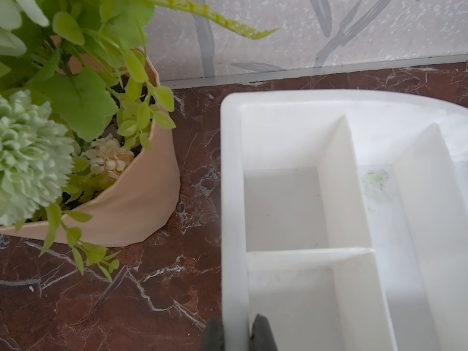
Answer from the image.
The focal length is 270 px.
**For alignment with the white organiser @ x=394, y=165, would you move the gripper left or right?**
Confirmed: right.

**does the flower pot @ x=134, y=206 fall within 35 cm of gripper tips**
yes

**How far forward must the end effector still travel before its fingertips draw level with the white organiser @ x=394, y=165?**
Around 10.5 cm forward.

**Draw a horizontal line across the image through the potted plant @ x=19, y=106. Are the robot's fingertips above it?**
No.

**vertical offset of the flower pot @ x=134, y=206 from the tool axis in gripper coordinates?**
The gripper should go 4.2 cm down.

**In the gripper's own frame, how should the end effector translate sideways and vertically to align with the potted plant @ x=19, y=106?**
You'd move 9.4 cm left and 6.4 cm up.

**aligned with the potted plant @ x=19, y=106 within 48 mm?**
no

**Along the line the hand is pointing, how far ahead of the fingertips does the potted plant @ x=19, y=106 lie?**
Close to 5.2 cm.

